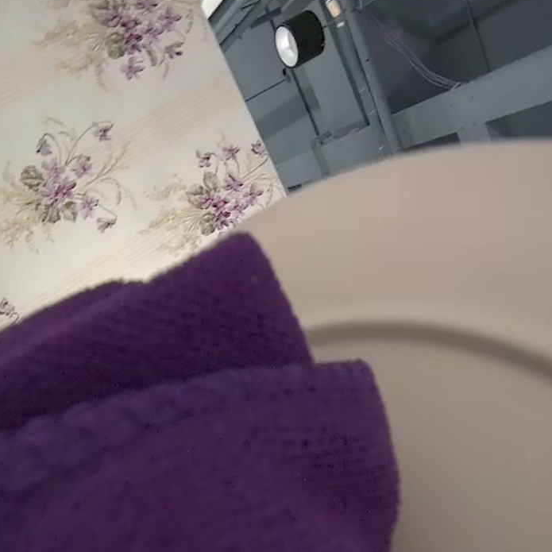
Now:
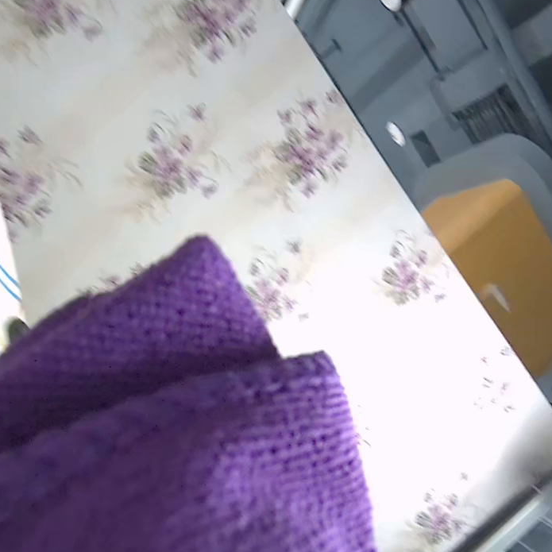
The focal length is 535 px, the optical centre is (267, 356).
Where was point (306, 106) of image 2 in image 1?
[228, 153]
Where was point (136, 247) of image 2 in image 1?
[2, 276]
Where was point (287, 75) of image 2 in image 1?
[211, 114]
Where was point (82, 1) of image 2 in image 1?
out of view
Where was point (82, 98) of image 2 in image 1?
out of view
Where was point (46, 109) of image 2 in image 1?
out of view
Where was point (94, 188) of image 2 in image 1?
out of view
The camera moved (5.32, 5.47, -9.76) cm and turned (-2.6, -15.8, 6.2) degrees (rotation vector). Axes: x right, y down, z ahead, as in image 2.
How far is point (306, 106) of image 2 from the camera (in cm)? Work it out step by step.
Match in image 1: (228, 153)
Lens distortion: small, but non-square pixels can throw off triangulation
Depth ~ 76.7 cm
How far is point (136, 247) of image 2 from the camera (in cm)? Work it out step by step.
Match in image 1: (2, 276)
Lens distortion: small, but non-square pixels can throw off triangulation
Depth ~ 74.8 cm
